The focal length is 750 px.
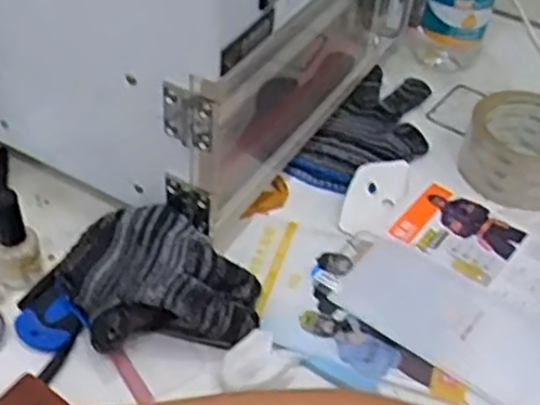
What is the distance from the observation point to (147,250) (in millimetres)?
497

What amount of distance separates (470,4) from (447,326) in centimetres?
34.2

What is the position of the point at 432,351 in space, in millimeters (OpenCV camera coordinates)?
(111, 102, 516)

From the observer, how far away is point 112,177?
0.56m

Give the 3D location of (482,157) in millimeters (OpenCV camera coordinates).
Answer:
(174, -37, 619)

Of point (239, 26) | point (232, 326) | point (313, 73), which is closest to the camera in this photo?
point (239, 26)

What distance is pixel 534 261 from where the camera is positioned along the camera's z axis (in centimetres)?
57.5

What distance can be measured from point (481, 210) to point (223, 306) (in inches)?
9.74

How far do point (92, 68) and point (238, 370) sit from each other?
0.22m

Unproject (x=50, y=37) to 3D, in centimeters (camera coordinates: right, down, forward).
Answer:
(-14.6, -10.9, 49.6)

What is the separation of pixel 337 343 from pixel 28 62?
290 millimetres

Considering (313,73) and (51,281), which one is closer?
(51,281)

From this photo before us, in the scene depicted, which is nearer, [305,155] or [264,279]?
[264,279]

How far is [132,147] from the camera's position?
0.52 metres

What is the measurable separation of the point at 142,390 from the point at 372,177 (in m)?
0.26

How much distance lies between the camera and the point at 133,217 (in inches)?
20.33

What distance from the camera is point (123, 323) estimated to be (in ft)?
1.54

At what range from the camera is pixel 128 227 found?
510 millimetres

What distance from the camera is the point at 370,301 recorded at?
21.19 inches

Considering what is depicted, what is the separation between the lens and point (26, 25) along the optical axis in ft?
1.64

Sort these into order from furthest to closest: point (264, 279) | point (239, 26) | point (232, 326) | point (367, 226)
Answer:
point (367, 226) > point (264, 279) > point (232, 326) > point (239, 26)

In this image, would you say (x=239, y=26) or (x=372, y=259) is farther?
(x=372, y=259)

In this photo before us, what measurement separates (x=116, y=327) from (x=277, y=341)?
109 millimetres
